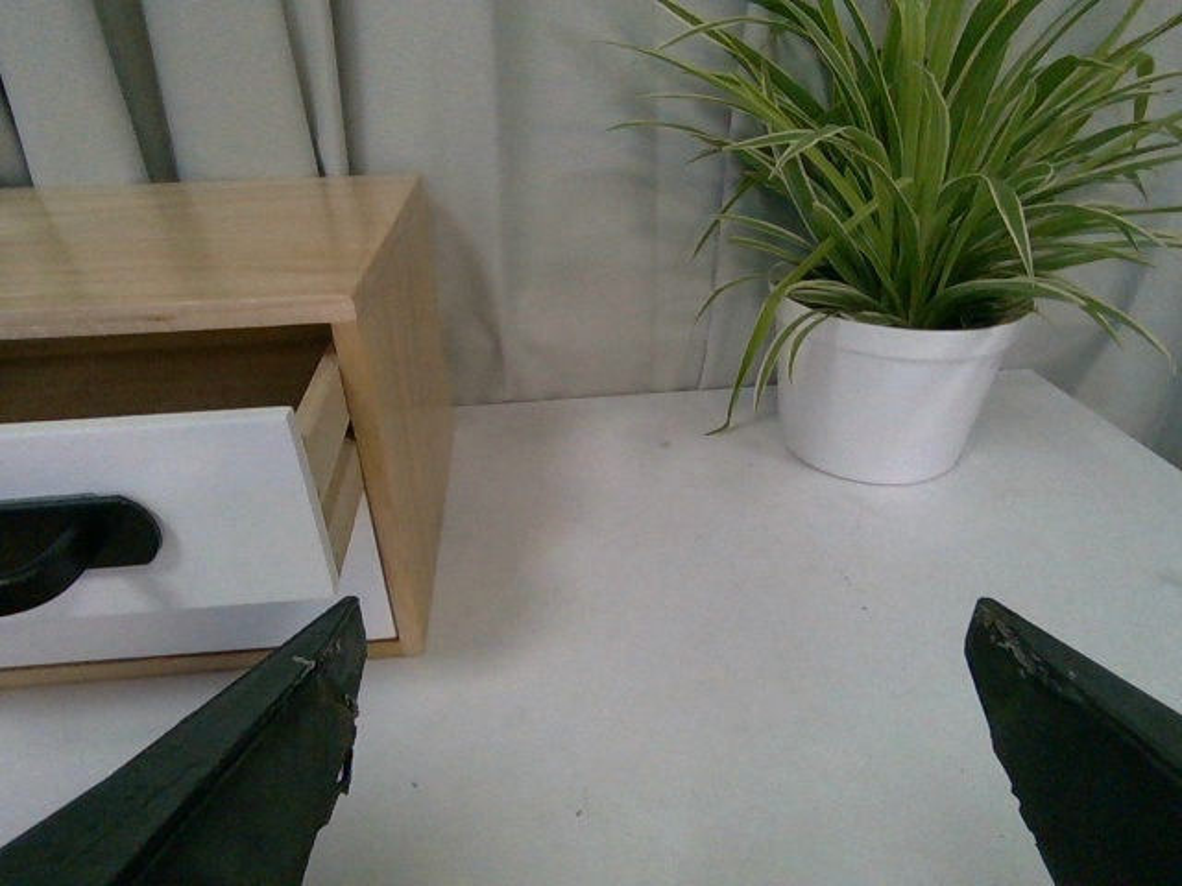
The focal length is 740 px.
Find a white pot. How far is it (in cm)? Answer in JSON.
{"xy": [880, 401], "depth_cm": 50.7}
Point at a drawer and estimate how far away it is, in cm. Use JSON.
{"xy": [252, 488], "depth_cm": 24.6}
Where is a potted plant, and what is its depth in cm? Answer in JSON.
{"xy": [966, 157], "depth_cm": 43.7}
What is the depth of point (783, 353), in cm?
54.6
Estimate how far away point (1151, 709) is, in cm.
7.6
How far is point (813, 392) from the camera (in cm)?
53.5
